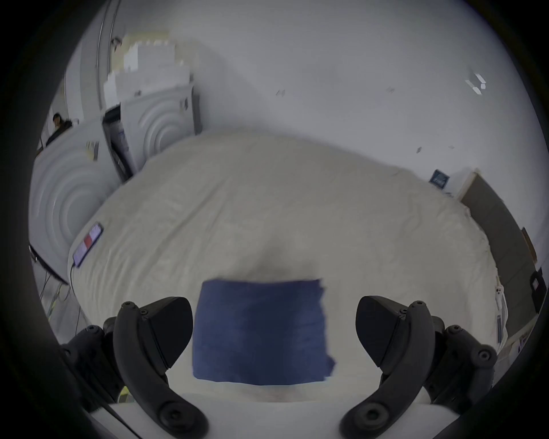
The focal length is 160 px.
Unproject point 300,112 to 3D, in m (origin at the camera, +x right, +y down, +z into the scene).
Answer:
(0.157, -0.667, 0.854)

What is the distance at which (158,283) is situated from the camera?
258mm

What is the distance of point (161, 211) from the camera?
39.0cm

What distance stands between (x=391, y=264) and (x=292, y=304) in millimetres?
278

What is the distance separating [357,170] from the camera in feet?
2.197

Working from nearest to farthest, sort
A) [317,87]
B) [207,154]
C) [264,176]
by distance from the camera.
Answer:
[264,176]
[207,154]
[317,87]

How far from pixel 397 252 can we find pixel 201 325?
0.490 metres

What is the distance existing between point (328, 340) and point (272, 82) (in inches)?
46.71

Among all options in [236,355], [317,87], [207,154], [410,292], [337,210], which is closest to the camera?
[236,355]

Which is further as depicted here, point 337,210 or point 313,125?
point 313,125

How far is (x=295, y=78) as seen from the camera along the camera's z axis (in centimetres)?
71.0

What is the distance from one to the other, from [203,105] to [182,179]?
2.879 ft

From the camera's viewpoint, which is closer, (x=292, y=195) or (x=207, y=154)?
(x=292, y=195)

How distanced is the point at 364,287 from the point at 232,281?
0.271m

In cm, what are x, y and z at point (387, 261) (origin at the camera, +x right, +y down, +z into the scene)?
(28.7, 10.6, 34.0)

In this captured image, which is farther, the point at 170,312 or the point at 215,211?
the point at 215,211

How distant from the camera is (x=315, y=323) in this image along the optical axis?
0.779 ft

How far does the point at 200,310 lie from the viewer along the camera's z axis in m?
0.227

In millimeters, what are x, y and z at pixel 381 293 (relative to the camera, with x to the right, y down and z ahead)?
(234, 162, 284)

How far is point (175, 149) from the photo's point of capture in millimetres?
663

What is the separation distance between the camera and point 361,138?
2.776ft

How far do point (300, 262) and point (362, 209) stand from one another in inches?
11.26

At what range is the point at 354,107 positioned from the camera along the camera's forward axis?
73.3 cm
